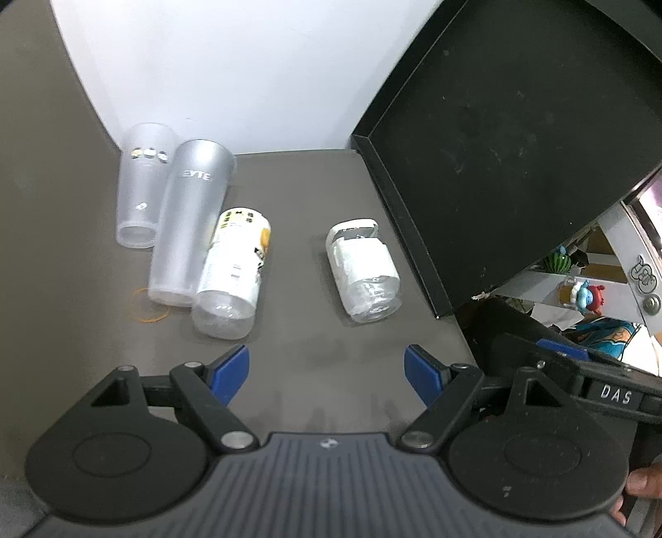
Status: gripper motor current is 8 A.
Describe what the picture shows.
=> A black gripper with blue fingertips faces a grey surface holding two frosted cups and two clear containers with white labels, beside a large black panel or box.
Order the taller frosted cup @ (188, 223) and the spot at pixel (287, 126) by distance to the camera: which is closest?
=> the taller frosted cup @ (188, 223)
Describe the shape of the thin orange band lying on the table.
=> It is a thin, rounded loop.
Find the depth of the grey table @ (314, 372). No need to be exact.
=> ~30 centimetres
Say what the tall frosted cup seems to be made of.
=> It seems to be made of translucent plastic.
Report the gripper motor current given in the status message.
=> 8 A
Find the distance between the spot at pixel (407, 283) and the white label @ (364, 269). No need to be exact.
=> ~10 centimetres
The spot at pixel (503, 133) from the white wall @ (232, 70), distance? No need to be exact.
=> ~34 centimetres
